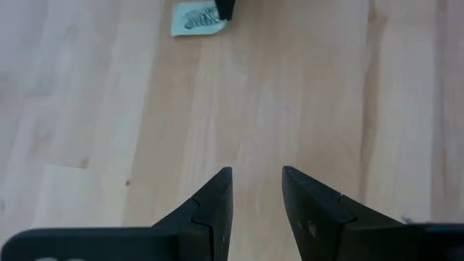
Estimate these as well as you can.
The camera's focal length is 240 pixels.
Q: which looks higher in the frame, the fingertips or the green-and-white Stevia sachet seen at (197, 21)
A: The green-and-white Stevia sachet seen at (197, 21).
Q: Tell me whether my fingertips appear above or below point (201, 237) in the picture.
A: Above.
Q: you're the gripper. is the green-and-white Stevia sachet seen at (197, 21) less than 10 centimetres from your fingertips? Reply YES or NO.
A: NO.
